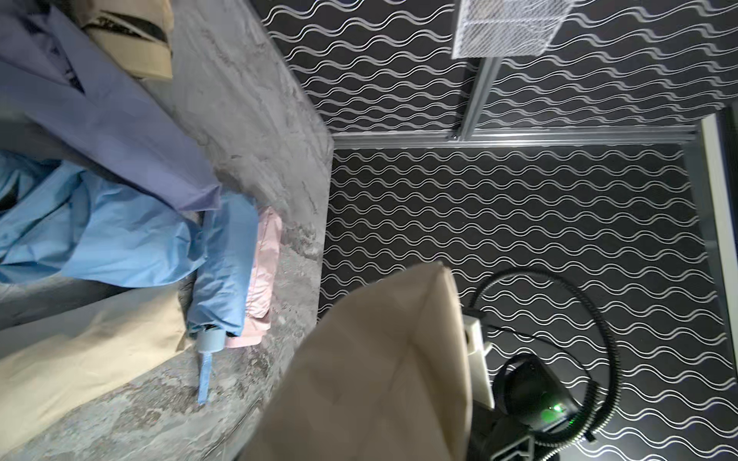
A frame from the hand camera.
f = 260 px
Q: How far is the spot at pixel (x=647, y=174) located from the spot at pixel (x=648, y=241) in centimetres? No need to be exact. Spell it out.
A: Seventeen centimetres.
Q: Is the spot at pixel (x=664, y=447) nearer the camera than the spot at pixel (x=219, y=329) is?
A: No.
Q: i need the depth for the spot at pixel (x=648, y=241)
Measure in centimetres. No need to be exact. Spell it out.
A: Sixty-four centimetres.
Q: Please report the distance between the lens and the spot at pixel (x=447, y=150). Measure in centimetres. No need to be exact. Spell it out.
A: Seventy-nine centimetres.
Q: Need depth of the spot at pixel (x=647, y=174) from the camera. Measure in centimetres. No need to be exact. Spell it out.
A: Sixty-seven centimetres.
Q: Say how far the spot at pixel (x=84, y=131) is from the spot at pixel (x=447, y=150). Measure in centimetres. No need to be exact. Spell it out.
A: Seventy-eight centimetres.
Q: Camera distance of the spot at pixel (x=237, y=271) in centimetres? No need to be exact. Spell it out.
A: Thirty-one centimetres.
